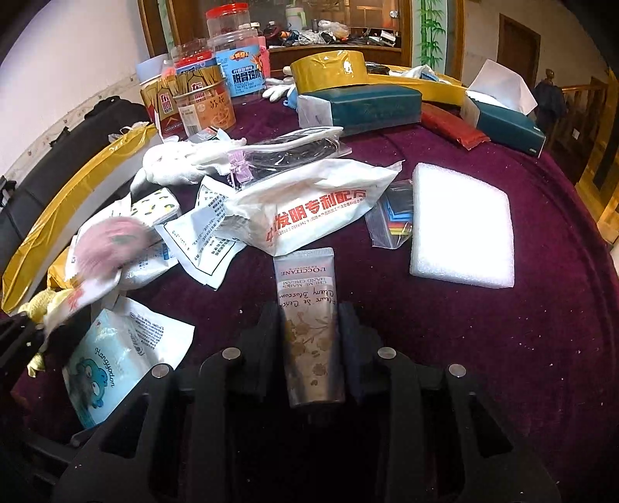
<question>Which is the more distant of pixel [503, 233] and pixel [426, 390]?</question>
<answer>pixel [503, 233]</answer>
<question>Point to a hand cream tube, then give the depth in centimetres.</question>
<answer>[312, 329], 10.8 cm</answer>
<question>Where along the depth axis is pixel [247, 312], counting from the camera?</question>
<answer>12.9 cm</answer>
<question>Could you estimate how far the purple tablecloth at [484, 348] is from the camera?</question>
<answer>9.8 cm</answer>
